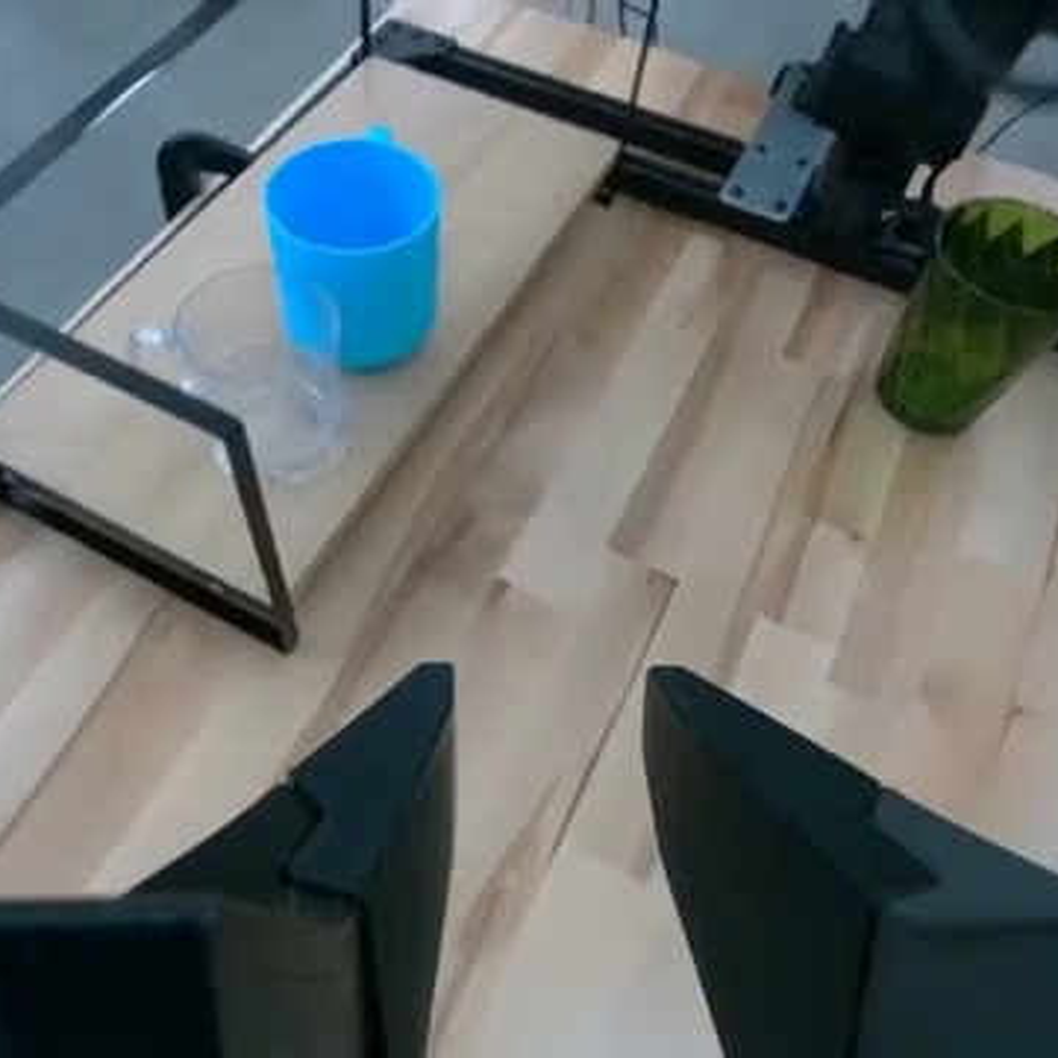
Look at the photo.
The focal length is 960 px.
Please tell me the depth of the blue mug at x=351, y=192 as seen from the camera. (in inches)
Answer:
It's about 21.7 inches away.
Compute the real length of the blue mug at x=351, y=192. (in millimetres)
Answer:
Probably 128 millimetres.
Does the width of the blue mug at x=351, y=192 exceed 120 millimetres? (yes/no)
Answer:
No
